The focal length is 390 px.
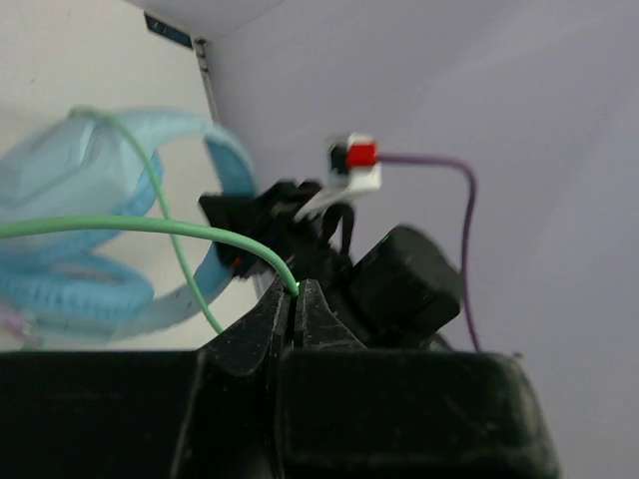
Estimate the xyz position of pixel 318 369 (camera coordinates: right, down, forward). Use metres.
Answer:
(0.001, 0.011, 0.034)

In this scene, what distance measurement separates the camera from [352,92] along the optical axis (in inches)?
27.63

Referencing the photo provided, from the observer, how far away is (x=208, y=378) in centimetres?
4.1

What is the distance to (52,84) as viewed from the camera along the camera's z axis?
1.594ft

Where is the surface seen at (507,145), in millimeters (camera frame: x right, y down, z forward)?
(302, -152, 601)

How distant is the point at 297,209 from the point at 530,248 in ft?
1.512

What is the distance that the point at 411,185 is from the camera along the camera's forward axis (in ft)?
2.227

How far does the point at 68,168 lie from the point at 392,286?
0.683ft

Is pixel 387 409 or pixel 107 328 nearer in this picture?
pixel 387 409

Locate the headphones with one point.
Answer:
[100, 230]

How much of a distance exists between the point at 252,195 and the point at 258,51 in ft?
1.808

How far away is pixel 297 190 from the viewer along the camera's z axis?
308mm

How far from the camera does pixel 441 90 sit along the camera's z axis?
2.092ft

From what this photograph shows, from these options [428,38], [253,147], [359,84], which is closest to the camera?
[428,38]

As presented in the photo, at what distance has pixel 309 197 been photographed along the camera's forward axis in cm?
30.7

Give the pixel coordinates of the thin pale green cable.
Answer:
(190, 232)

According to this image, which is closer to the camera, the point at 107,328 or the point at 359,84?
the point at 107,328

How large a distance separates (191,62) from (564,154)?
2.147 ft

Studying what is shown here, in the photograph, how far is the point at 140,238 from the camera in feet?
1.812
